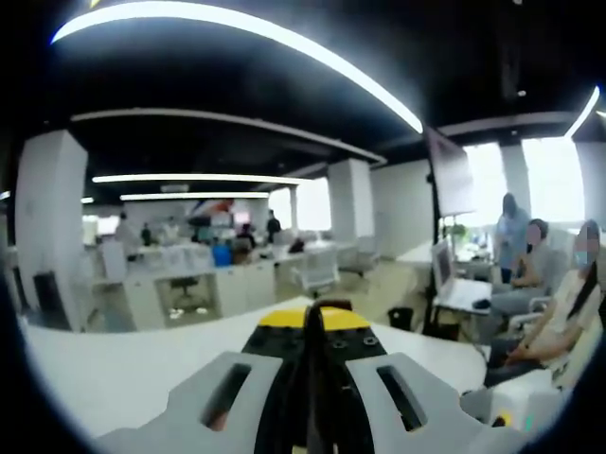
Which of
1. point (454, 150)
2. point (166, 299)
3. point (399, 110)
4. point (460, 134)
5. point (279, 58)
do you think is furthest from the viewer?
point (460, 134)

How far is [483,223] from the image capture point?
9.885 ft

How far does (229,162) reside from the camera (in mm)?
4423

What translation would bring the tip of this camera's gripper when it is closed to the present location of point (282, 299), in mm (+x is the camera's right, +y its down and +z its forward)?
(-466, 1237, 2980)

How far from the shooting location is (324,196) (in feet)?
20.19

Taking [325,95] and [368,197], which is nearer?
[325,95]

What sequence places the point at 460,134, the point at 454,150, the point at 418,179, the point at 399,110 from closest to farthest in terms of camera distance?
the point at 454,150 < the point at 399,110 < the point at 460,134 < the point at 418,179

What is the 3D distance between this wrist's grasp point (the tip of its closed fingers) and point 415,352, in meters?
0.77

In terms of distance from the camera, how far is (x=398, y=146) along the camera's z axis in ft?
13.36

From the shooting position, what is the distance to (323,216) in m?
6.18

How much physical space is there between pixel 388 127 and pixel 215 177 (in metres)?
4.35

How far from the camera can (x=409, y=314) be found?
5.824ft

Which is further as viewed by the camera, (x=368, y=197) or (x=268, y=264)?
(x=368, y=197)

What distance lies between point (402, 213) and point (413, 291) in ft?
8.25

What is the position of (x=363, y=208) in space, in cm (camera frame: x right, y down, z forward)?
(122.8, -28.8, 466.9)

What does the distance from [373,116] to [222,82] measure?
2.45 meters

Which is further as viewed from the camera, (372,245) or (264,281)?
(372,245)

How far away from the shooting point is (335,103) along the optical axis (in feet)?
8.70

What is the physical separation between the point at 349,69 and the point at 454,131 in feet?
8.98

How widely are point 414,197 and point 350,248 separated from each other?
7.705 ft

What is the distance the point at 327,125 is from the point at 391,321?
3.18m

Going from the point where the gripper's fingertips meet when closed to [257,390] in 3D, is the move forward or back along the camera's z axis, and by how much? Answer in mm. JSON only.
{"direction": "back", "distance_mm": 79}

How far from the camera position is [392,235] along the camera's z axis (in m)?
5.10

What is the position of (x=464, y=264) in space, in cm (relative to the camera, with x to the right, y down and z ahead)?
(120.5, 34.4, 122.1)

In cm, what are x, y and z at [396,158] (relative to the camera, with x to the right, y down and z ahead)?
(226.2, -165.9, 485.5)

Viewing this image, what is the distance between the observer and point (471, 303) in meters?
0.60

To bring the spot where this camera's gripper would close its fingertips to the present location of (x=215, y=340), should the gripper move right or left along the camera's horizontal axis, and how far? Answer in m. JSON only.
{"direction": "left", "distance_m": 0.445}
